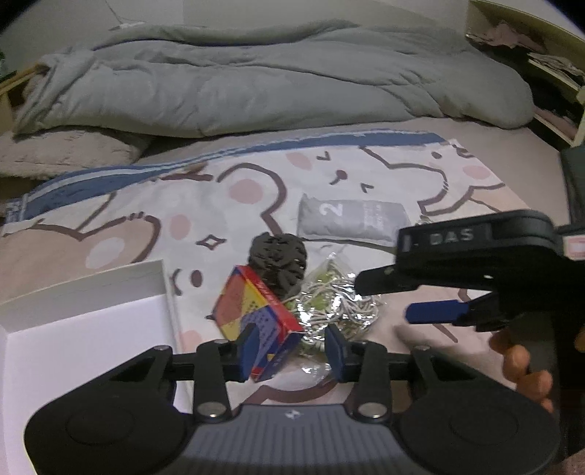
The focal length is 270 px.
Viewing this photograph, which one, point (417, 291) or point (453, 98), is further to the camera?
point (453, 98)

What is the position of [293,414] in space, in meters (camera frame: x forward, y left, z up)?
(0.060, 0.000, -0.036)

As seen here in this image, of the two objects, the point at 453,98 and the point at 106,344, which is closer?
the point at 106,344

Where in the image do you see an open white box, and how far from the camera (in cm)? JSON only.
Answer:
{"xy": [73, 346], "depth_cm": 21.6}

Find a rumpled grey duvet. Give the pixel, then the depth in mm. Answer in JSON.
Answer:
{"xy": [255, 80], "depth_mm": 500}

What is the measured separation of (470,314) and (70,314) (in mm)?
381

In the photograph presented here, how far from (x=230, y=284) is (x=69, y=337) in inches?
8.01

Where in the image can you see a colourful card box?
[256,319]

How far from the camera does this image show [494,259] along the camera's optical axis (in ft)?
0.32

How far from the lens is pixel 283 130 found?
21.79 inches

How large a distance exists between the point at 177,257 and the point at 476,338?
1.169ft

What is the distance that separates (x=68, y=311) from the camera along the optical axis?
22.9 cm

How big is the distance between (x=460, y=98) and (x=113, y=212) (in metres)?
0.97

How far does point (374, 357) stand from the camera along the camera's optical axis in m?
0.09

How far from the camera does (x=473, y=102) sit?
0.64m

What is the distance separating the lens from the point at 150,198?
0.36m

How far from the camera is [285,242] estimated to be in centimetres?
27.4

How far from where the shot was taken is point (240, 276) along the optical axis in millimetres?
241

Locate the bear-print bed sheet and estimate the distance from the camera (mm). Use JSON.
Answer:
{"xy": [227, 204], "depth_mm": 357}

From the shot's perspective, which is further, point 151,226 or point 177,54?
point 177,54

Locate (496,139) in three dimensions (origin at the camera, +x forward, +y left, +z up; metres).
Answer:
(0.643, -0.676, 0.422)
